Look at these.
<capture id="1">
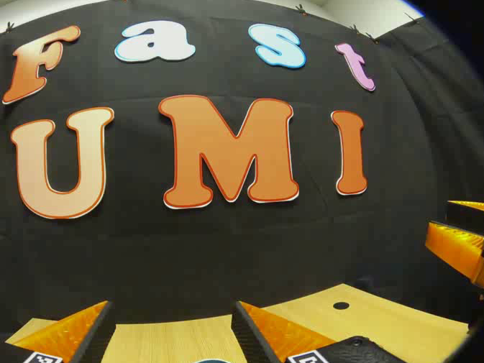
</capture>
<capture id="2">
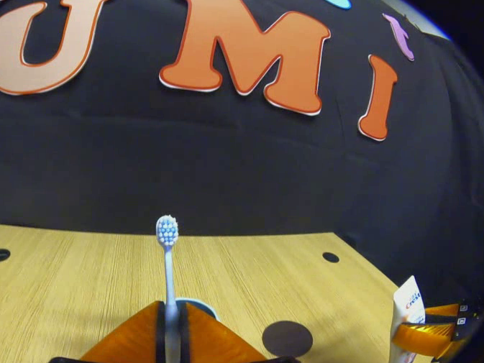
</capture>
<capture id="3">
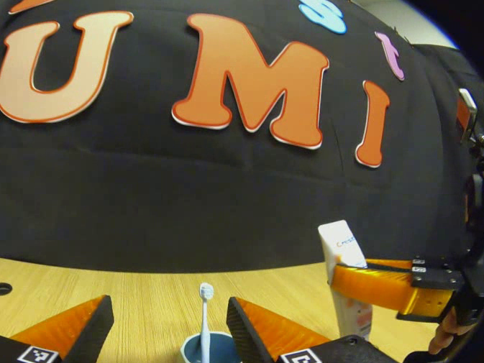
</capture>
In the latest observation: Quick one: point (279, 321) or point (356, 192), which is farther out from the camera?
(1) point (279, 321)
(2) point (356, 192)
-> 2
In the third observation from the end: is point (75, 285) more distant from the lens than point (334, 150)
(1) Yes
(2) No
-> 2
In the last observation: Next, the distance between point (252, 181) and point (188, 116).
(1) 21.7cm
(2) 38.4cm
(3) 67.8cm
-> 1
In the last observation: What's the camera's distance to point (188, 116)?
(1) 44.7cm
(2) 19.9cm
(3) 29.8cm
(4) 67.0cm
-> 1
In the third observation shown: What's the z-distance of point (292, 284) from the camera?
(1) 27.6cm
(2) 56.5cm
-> 2
